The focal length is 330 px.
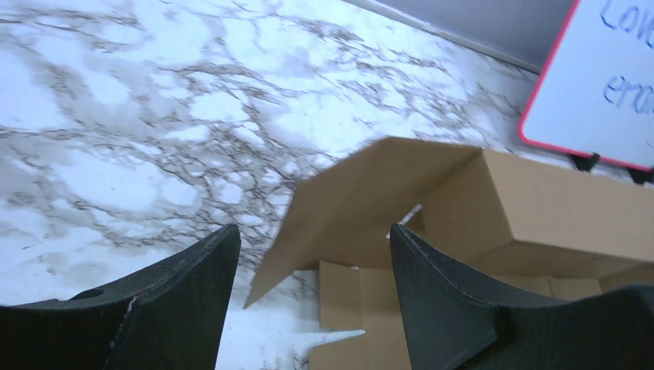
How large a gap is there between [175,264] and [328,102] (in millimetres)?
337

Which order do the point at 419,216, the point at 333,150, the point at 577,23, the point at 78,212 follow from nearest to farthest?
the point at 419,216, the point at 78,212, the point at 333,150, the point at 577,23

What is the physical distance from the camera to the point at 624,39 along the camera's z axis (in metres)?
0.450

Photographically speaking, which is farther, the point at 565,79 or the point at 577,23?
the point at 565,79

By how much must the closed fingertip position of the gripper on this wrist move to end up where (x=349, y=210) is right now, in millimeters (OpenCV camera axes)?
(21, -4, 79)

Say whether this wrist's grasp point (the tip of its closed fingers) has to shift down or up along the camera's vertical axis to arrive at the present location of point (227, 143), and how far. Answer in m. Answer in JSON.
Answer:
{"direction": "up", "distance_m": 0.064}

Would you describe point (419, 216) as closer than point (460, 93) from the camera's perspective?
Yes

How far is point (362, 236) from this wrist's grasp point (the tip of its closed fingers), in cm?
12.6

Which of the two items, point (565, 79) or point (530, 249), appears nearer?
point (530, 249)

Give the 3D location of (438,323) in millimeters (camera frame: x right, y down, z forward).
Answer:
(27, 34, 84)

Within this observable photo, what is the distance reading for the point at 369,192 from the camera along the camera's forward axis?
0.215m

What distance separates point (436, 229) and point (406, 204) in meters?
0.026

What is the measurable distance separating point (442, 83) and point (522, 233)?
38.8cm

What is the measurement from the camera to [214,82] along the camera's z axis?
14.14 inches

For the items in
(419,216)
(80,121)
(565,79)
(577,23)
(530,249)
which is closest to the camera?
(530,249)

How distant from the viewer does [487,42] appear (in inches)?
23.66

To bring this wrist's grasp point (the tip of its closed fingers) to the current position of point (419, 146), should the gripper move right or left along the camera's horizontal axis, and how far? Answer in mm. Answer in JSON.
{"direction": "right", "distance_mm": 57}

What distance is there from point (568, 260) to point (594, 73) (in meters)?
0.408

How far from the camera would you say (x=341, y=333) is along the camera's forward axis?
0.298 m

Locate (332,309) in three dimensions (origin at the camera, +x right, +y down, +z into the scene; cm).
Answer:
(0.2, 10.6, 29.4)

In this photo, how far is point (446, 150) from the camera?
0.630ft

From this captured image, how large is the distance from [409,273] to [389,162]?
90 millimetres

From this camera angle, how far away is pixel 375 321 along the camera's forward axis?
0.314 metres

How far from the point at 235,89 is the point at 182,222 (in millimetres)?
160

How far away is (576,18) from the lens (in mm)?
423

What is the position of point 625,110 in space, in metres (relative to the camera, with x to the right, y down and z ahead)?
(0.447, -0.118, 0.500)

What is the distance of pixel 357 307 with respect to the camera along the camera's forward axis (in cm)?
31.0
